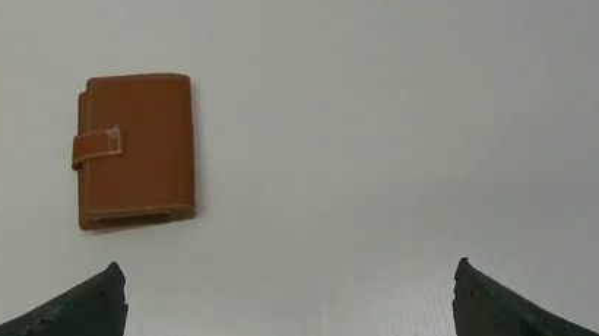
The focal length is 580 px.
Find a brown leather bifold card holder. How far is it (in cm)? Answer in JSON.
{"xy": [133, 146], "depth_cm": 38.2}
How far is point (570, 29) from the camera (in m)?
0.416
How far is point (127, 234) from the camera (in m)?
0.384
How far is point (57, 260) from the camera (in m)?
0.381
